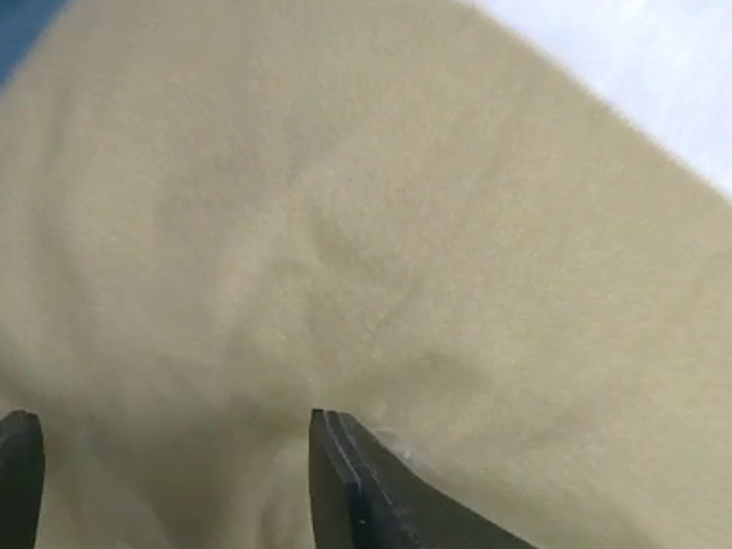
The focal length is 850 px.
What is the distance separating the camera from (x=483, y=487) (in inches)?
7.26

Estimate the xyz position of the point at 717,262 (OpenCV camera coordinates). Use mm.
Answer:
(77, -2, 207)

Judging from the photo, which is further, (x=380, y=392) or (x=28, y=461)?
(x=380, y=392)

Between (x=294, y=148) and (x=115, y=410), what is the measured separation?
2.67 inches

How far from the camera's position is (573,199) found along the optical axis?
0.657 ft

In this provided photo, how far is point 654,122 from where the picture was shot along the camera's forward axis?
0.21 metres

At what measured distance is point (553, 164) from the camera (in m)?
0.20

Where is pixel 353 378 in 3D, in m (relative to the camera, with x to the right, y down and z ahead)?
(-0.003, 0.022, 0.181)

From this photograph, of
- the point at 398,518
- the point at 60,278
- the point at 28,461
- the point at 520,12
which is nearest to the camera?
the point at 398,518

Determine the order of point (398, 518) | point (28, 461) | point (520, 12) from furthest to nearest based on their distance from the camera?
point (520, 12)
point (28, 461)
point (398, 518)

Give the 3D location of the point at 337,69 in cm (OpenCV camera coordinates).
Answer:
(-0.7, -4.5, 19.1)

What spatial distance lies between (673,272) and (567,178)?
0.105 ft

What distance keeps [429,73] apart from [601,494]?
0.10m

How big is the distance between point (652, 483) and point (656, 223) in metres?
0.06

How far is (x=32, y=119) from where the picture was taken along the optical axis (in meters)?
0.18

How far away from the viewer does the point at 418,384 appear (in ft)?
0.60

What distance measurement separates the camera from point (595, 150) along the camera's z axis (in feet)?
0.67

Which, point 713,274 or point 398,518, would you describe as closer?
point 398,518

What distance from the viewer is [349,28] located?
194mm

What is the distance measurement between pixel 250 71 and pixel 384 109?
3.0 cm

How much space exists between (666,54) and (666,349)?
0.07 m

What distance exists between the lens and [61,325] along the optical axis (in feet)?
0.57

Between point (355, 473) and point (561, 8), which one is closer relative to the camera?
point (355, 473)
